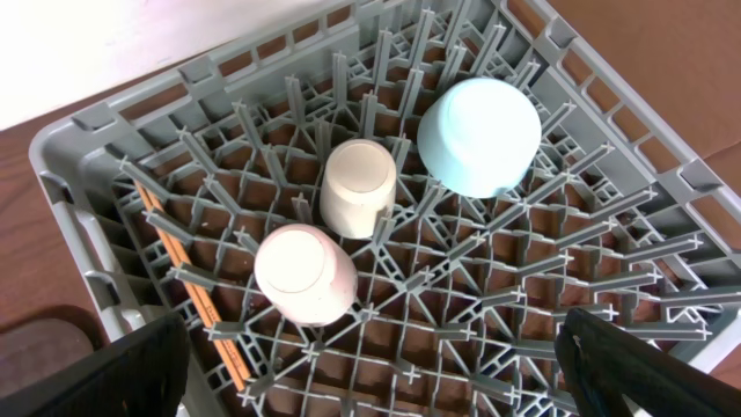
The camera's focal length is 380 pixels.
Would at least one of these be false in the camera view: 'the white cup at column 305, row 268 is left of the gripper', 'the gripper is right of the white cup'?
no
To slide the grey rack at column 595, row 239 away from the centre of the photo, which side of it should you push on, left or right?
left
To push the grey rack at column 595, row 239 off the farther of the photo's left and right edges, which side of it do I poke, right or left?
right
